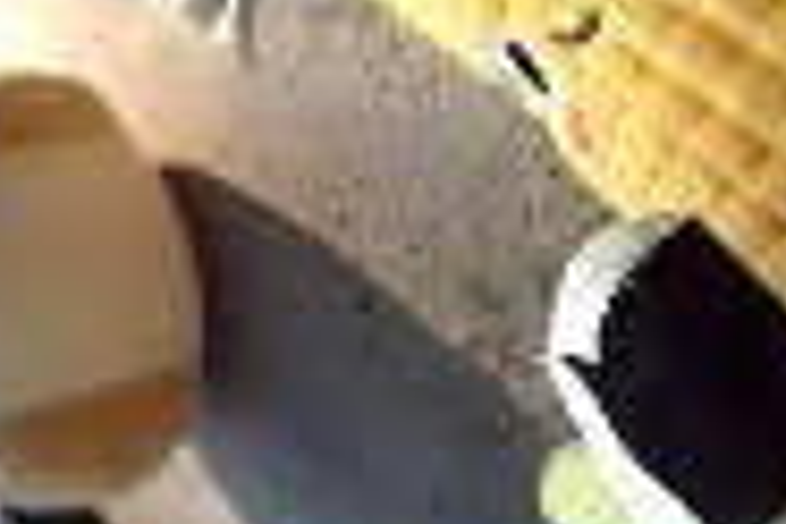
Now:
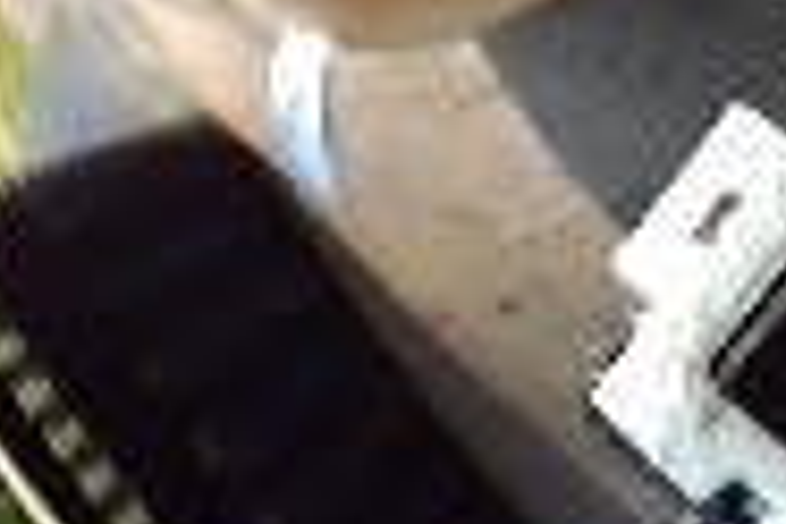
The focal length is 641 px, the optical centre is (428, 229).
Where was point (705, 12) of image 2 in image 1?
[335, 462]
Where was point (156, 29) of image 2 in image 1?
out of view
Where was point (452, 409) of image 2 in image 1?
out of view
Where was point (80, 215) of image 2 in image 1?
out of view
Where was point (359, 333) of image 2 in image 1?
out of view
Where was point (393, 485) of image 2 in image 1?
out of view
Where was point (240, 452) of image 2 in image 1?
out of view
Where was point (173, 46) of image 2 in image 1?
out of view
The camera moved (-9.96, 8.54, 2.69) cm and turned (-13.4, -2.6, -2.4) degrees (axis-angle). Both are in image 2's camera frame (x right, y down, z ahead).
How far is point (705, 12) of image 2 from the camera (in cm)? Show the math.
Match in image 1: (335, 462)
Lens distortion: too large to triangulate
Depth ≈ 16.8 cm
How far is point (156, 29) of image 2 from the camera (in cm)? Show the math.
Match in image 1: out of view, so can't triangulate
Depth ≈ 31.4 cm
